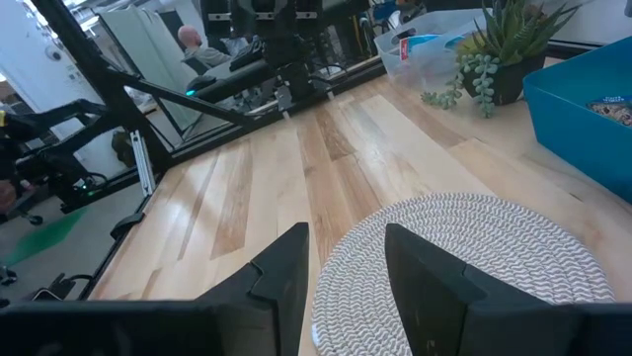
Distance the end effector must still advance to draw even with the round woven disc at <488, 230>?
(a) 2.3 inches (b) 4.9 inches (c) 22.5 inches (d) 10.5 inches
b
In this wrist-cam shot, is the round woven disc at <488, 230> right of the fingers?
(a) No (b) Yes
b
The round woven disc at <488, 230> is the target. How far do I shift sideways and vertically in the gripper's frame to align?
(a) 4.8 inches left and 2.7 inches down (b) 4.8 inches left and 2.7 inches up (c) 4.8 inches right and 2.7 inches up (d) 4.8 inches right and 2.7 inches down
d
